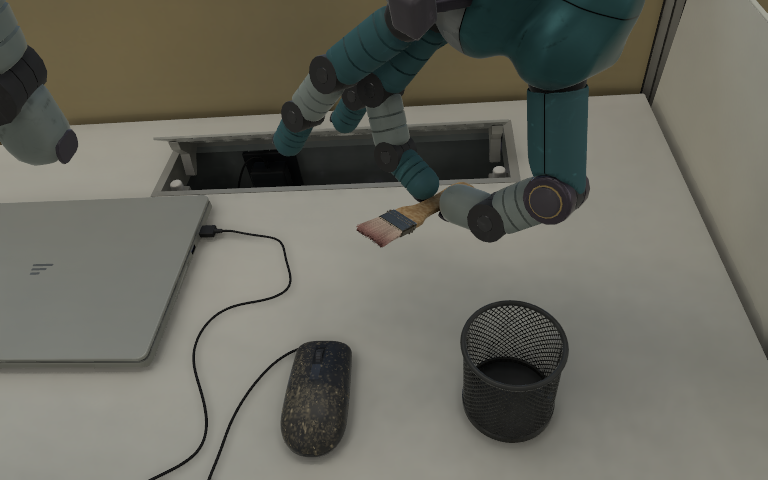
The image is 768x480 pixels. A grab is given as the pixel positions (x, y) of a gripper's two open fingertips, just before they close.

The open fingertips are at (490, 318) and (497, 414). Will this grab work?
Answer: Yes

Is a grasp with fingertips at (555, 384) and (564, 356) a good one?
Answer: No

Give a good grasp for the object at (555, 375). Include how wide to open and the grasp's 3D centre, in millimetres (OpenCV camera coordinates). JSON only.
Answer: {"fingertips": [[542, 367], [578, 373]], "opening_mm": 28, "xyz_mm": [142, 105, 458]}

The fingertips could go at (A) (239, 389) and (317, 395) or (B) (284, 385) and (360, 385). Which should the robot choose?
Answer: B

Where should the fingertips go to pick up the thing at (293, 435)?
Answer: [[278, 398], [360, 399]]

